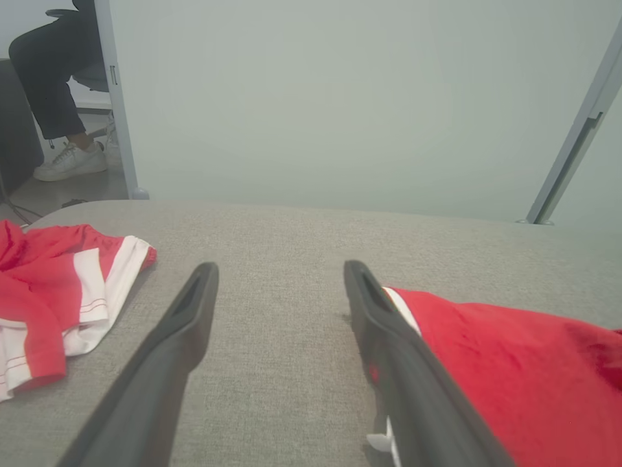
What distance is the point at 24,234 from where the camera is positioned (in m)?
0.268

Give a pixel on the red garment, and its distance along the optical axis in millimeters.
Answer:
(519, 376), 178 millimeters

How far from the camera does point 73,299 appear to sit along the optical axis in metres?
0.215

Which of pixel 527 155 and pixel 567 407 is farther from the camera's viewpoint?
pixel 527 155

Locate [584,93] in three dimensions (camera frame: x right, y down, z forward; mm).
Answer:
(566, -291, 686)

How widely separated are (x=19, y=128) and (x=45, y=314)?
1.502m

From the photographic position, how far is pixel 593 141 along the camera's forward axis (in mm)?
737

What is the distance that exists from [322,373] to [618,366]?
0.174 meters

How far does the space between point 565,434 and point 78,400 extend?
27.5cm

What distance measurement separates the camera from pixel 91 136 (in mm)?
1421

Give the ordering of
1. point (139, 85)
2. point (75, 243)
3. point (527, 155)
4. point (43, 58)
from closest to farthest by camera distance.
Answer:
point (75, 243) → point (139, 85) → point (527, 155) → point (43, 58)

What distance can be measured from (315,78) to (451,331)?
58.8 centimetres

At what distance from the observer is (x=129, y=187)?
0.746m

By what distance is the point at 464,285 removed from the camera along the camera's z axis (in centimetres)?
31.2

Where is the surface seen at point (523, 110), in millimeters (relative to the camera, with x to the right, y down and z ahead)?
(444, -257, 697)

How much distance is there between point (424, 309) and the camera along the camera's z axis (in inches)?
8.21

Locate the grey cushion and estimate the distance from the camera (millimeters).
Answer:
(273, 363), 213 millimeters

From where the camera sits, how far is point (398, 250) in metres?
0.359

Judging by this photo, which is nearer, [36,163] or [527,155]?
[527,155]
